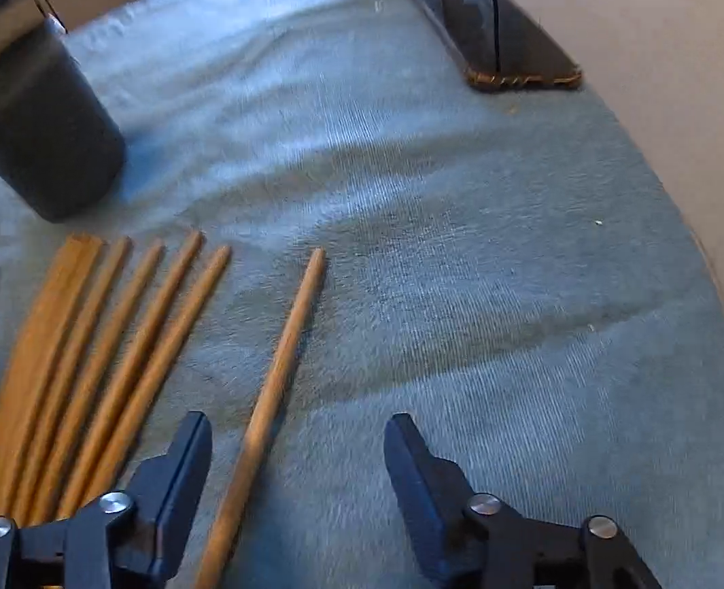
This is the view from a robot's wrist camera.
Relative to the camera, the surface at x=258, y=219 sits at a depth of 0.18 meters.
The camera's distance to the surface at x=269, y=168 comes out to 0.20 meters.
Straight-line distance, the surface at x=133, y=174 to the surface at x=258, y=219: 0.09 meters.
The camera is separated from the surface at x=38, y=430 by 0.13 meters.
